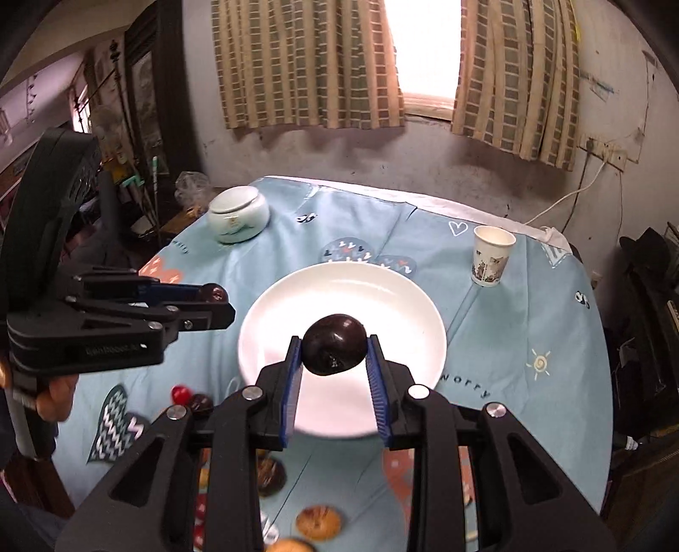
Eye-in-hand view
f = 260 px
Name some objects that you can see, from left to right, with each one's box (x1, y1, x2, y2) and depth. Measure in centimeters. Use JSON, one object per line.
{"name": "red cherry", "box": [171, 385, 194, 406], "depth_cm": 25.7}
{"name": "clear plastic bag", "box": [174, 172, 216, 216], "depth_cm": 104.5}
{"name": "white ceramic jar", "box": [207, 186, 270, 244], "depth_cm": 46.8}
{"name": "white plate", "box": [238, 262, 446, 437], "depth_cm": 32.9}
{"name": "brown cookie", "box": [257, 457, 286, 497], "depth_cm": 19.7}
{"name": "white paper cup", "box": [471, 226, 516, 287], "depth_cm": 32.9}

